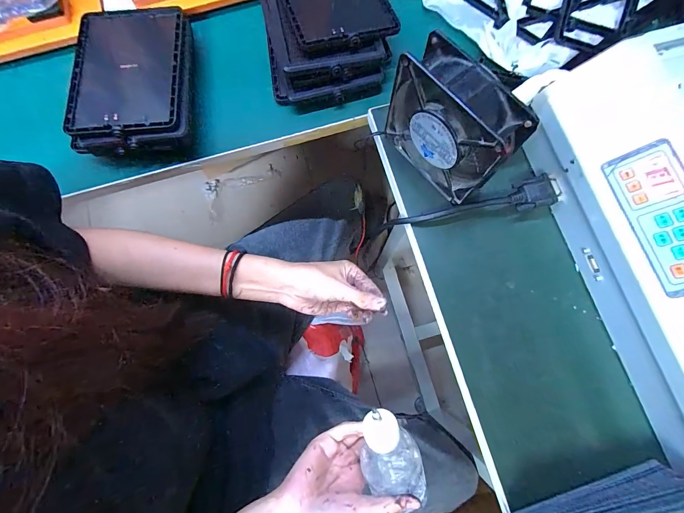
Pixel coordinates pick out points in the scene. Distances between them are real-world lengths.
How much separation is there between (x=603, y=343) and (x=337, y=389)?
36.7cm

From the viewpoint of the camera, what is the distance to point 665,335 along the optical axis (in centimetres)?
25.0

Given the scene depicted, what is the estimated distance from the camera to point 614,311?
1.034 ft

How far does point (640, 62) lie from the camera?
263 millimetres

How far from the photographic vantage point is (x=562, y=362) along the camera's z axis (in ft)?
1.073

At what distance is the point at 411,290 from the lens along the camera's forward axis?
1.025 meters

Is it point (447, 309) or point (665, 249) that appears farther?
point (447, 309)

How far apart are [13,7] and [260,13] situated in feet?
0.924

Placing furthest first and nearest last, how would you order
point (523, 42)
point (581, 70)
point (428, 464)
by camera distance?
point (428, 464), point (523, 42), point (581, 70)

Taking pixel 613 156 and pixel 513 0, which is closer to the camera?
pixel 613 156

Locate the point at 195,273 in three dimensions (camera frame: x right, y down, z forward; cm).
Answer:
(-16.0, 1.8, 35.6)

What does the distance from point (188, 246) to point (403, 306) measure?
0.698 metres

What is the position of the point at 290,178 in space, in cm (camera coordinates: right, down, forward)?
(-19.2, -29.3, 122.3)

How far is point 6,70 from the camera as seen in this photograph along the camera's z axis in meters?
0.419

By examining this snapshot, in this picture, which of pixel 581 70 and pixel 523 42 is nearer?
pixel 581 70

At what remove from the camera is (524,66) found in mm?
374

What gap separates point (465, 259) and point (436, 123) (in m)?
0.142

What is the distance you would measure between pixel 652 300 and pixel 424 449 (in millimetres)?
391

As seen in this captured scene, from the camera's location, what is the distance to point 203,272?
357 mm

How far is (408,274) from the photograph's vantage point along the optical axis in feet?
3.576

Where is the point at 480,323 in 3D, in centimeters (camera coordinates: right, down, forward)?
(14.1, 6.8, 33.2)

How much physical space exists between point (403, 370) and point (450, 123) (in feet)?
2.959

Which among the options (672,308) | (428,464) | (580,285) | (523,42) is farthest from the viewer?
(428,464)
